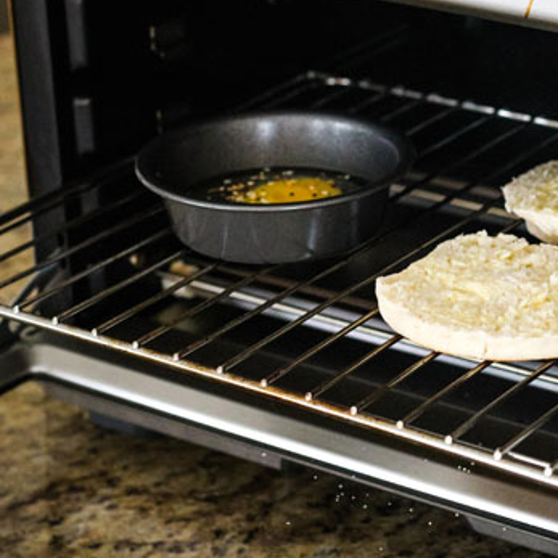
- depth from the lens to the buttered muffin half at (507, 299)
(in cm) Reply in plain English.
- 83 centimetres or so.
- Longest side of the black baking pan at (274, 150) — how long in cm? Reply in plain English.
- I'd guess 11 centimetres.
